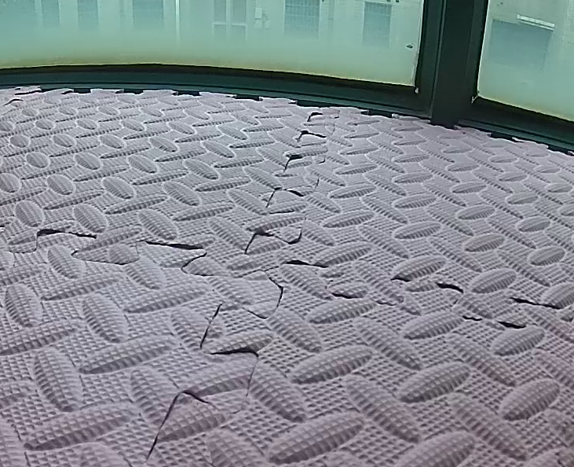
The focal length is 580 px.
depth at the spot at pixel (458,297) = 25.7 cm
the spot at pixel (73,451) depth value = 16.2 cm
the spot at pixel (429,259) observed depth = 28.4 cm
